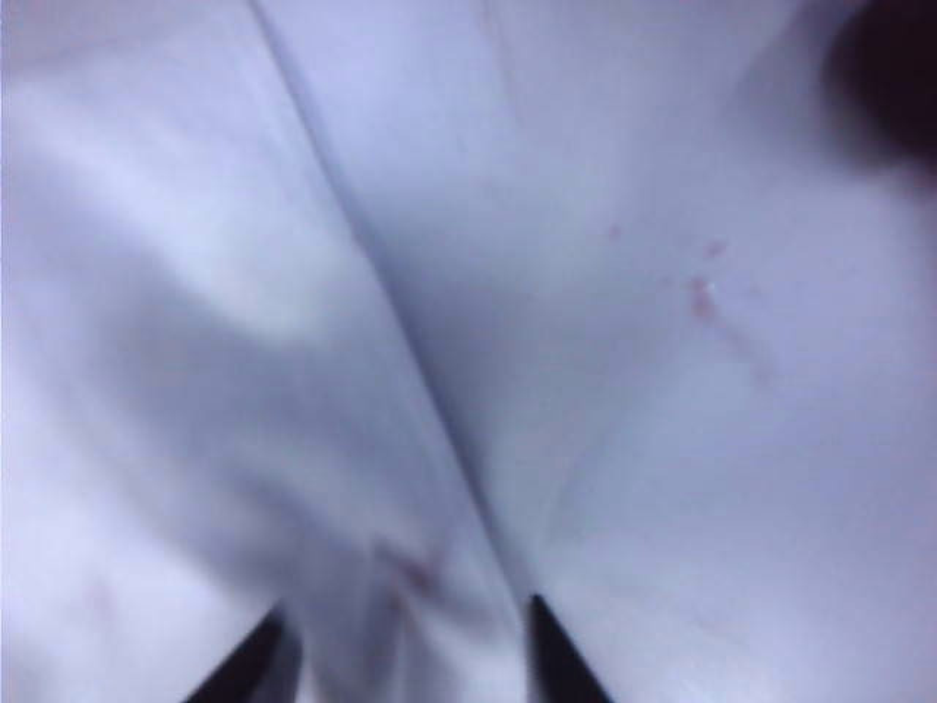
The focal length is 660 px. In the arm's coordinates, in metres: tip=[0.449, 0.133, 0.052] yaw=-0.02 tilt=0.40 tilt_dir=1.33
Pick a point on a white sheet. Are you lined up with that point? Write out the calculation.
White sheet: pixel (441, 336)
Going straight down, the gripper lands at: (416, 556)
Error right in the picture ≈ 0.004 m
Error up in the picture ≈ 0.037 m
Picture right, in the arm's axes = (cos(yaw), sin(yaw)) = (cos(-0.02), sin(-0.02)) = (1.000, -0.020)
Picture up, in the arm's axes = (-sin(yaw), cos(yaw)) = (0.020, 1.000)
Move = error right × picture right + error up × picture up = 0.004 × (1.000, -0.020) + 0.037 × (0.020, 1.000) = (0.005, 0.037) m
Goal = tip + move = (0.449, 0.133) + (0.005, 0.037) = (0.454, 0.170) m
Distance to move = √(0.005² + 0.037²) = 0.037 m
Lined up (within 0.02 m)? 0.037 ≥ 0.02, so no
